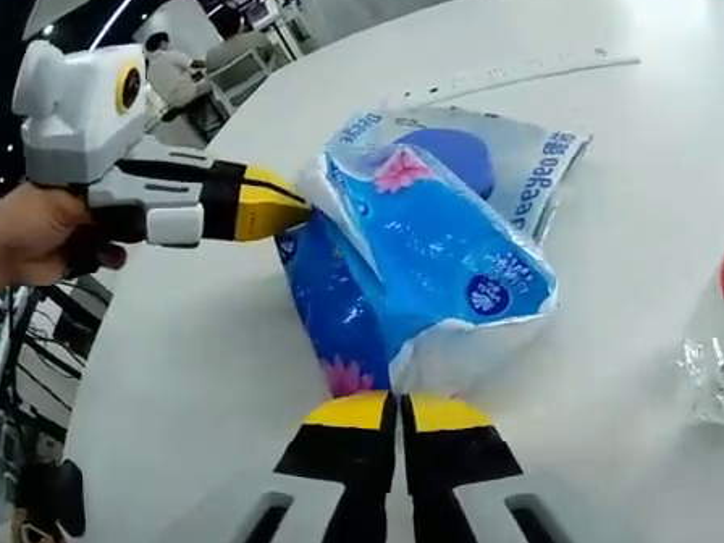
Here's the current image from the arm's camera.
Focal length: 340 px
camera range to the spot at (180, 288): 335 mm.
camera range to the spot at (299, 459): 75 mm.
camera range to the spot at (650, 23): 243 mm.
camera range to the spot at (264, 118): 574 mm.
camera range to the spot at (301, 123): 455 mm.
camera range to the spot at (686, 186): 134 mm.
